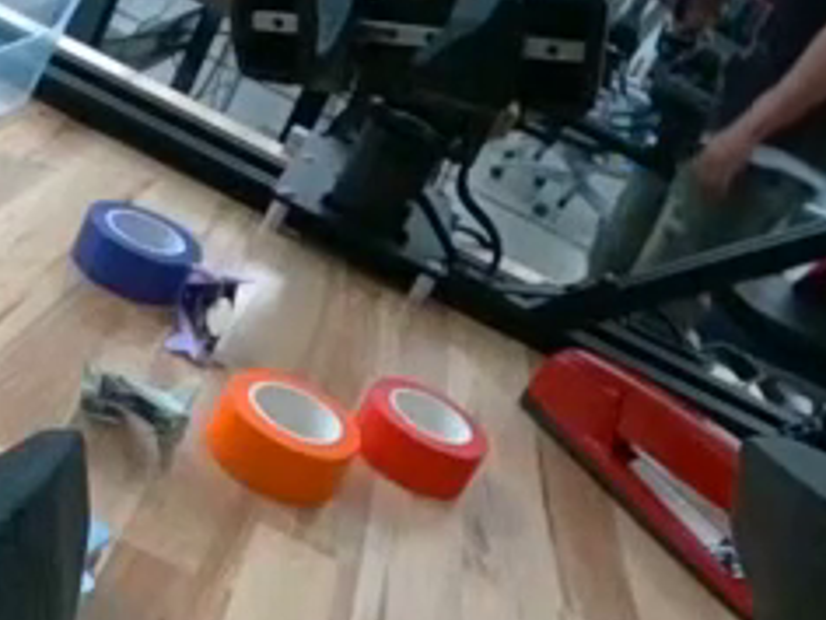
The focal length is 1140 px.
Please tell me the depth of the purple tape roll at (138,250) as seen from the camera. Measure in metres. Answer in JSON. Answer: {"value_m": 0.554}
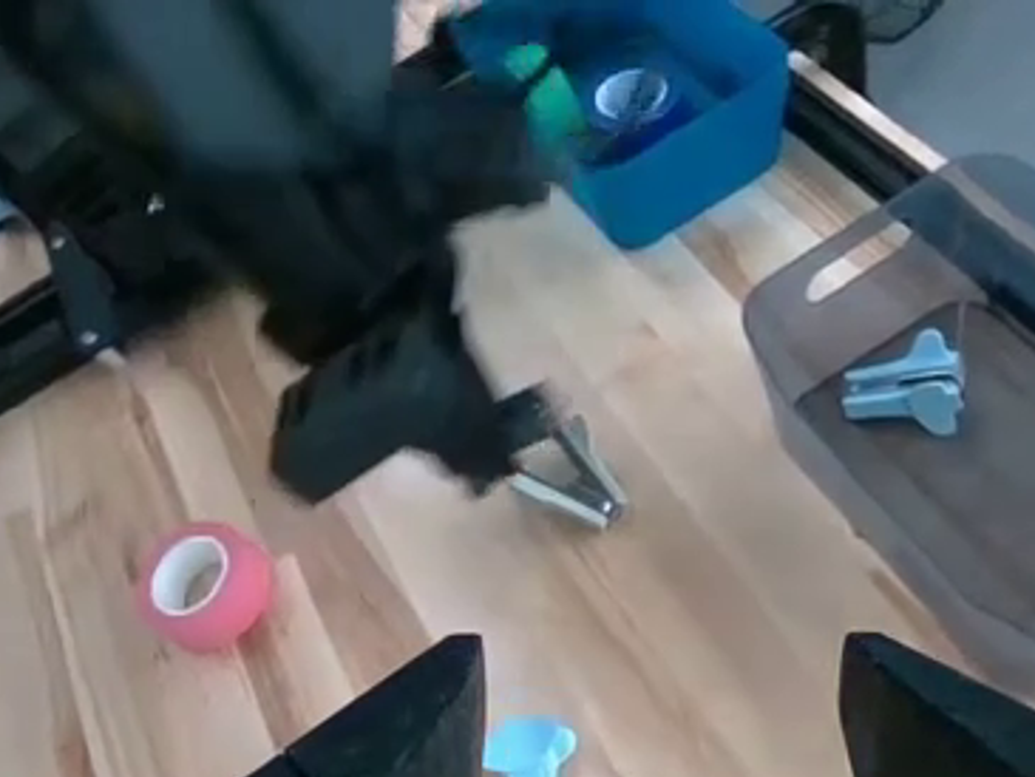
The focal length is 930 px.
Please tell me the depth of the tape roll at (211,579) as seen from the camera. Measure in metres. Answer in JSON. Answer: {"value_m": 0.477}
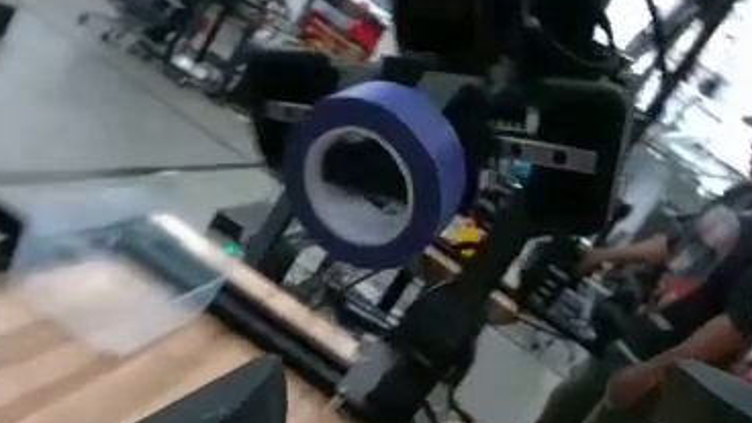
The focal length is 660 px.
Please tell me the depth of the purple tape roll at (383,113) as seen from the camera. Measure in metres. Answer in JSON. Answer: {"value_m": 0.214}
